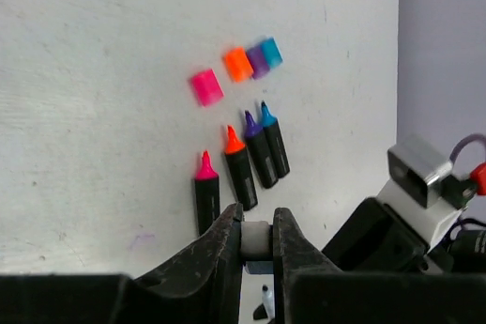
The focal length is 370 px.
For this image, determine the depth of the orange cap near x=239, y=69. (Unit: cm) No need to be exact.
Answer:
40 centimeters
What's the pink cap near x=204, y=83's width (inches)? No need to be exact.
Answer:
1 inch
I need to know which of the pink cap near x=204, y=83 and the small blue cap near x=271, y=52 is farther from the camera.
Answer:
the small blue cap
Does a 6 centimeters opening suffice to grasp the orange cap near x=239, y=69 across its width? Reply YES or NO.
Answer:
YES
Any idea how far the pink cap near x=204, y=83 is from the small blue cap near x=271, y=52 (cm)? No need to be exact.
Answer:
11 centimeters
